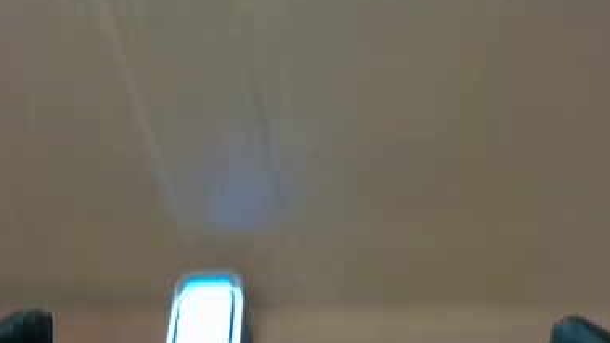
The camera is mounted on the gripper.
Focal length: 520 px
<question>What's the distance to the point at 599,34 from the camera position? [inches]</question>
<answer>The point at 599,34 sits about 18.0 inches away.</answer>
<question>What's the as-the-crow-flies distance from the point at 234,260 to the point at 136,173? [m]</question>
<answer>They're about 0.174 meters apart.</answer>
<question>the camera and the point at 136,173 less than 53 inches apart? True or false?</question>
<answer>true</answer>
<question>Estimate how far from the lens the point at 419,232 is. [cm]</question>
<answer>Looks like 62.6 centimeters.</answer>
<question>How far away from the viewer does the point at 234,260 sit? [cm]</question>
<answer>It's 70.5 centimeters away.</answer>
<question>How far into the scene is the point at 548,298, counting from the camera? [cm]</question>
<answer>Roughly 65.2 centimeters from the viewpoint.</answer>
